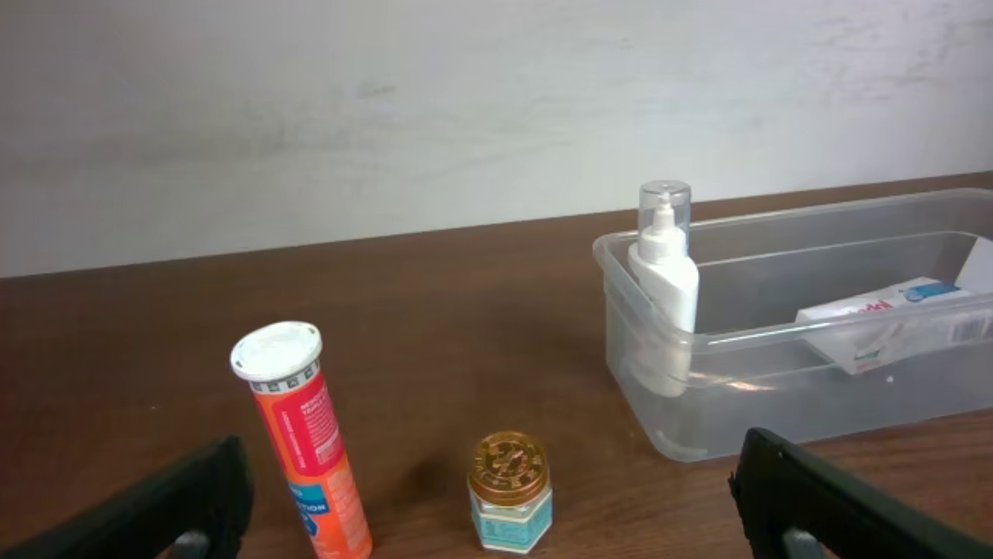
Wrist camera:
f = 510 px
The gripper is lined up with the small gold-lidded jar at (508, 472) once it moves 0.006 m right and 0.116 m down.
To line up with the white cap at (276, 350), the gripper must shift left.
Looking through the camera, the small gold-lidded jar at (508, 472) is about 0.241 m away.
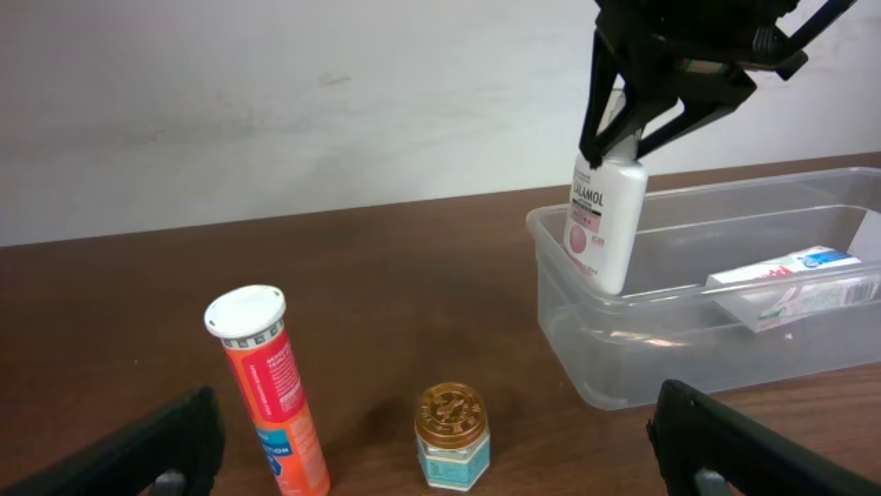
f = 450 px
The gripper is lined up with the small gold-lidded jar at (450, 408) once it moves 0.006 m right and 0.115 m down.
To line up with the container at (653, 335), the gripper must shift right.
Looking through the camera, the small gold-lidded jar at (450, 408) is about 0.246 m away.
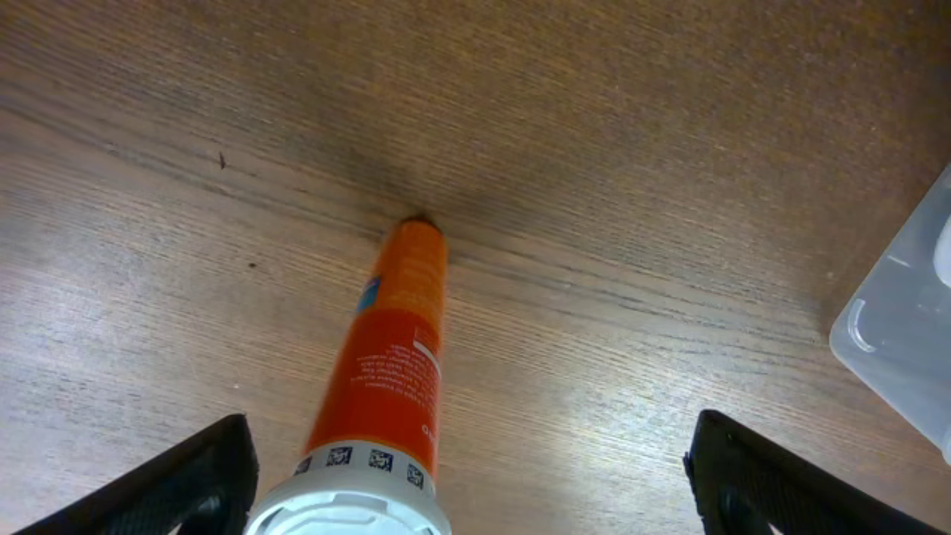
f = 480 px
To line up with the container at (889, 336), the gripper must shift right.
Looking through the camera, the container at (889, 336) is about 0.224 m away.
